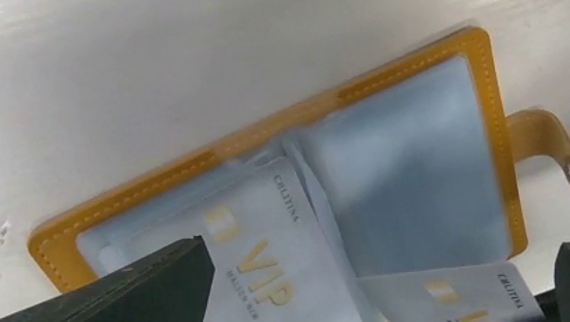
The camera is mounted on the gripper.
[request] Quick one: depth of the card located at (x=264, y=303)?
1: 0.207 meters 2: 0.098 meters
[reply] 1: 0.207 meters
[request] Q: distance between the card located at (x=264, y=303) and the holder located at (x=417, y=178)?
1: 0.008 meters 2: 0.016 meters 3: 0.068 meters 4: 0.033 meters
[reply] 3: 0.068 meters
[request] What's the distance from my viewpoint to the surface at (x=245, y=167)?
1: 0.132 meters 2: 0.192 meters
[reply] 2: 0.192 meters
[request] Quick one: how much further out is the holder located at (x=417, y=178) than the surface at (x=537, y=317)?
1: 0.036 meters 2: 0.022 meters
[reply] 1: 0.036 meters
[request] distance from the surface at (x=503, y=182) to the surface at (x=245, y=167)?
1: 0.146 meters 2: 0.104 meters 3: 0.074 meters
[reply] 2: 0.104 meters
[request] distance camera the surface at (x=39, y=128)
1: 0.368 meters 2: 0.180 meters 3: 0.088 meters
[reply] 2: 0.180 meters
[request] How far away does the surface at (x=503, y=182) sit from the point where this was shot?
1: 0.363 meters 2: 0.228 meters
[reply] 2: 0.228 meters
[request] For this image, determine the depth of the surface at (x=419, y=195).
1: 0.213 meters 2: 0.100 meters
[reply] 1: 0.213 meters
